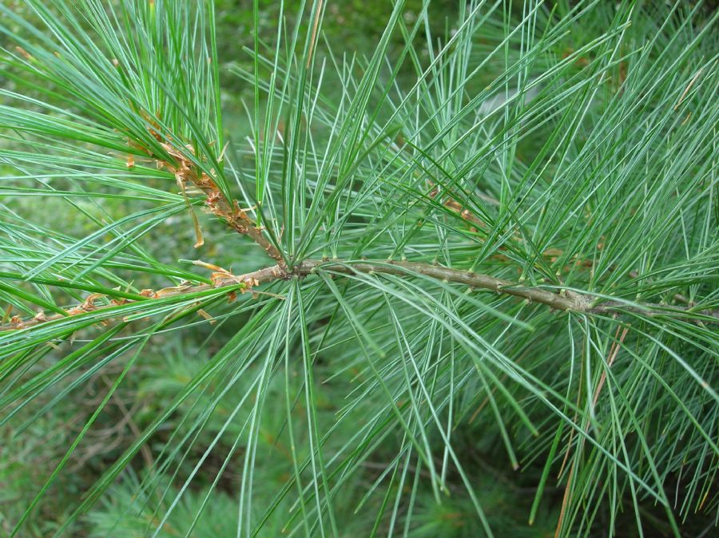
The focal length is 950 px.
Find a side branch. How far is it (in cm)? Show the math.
Pixel: (218, 199)
Edges: (159, 139), (284, 263)
Span in the image = sqrt((284 - 159)^2 + (263 - 139)^2) = 176 px
True span ≈ 5.8 cm
Depth = focal length * true span / span in the image = 950 * 5.8 / 176 = 31.3 cm
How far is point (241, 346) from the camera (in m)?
0.324
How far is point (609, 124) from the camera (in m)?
0.329
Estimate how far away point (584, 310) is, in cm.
32.3
